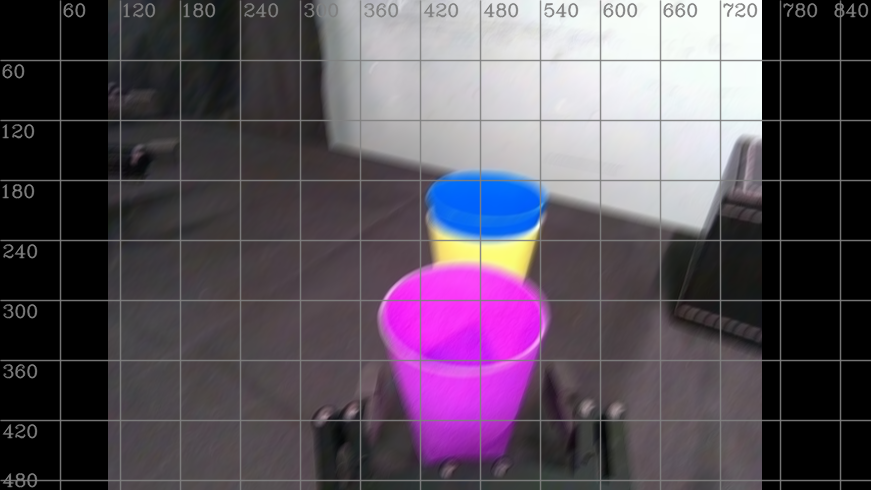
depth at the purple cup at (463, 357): 20.2 centimeters
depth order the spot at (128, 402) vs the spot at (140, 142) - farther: the spot at (140, 142)
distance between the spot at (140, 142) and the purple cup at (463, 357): 65.4 centimeters
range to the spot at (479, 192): 24.9 centimeters
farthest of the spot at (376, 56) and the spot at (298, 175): the spot at (376, 56)
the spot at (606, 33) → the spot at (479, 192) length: 46.4 centimeters
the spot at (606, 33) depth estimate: 56.1 centimeters
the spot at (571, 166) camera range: 67.0 centimeters
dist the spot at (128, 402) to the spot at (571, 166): 63.9 centimeters
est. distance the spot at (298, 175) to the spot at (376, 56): 42.9 centimeters
